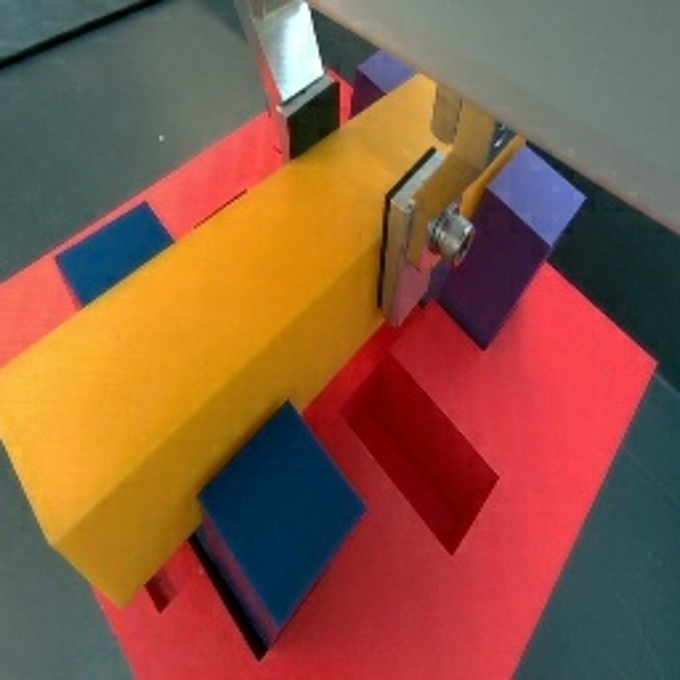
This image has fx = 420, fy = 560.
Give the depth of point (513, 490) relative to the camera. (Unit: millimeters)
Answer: About 167 millimeters
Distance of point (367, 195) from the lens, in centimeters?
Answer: About 12.5 centimeters
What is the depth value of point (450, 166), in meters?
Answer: About 0.104 meters
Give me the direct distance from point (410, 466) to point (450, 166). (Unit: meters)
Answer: About 0.142 meters
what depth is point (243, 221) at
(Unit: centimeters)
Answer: About 11.5 centimeters
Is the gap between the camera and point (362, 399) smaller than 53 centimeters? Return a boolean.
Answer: True
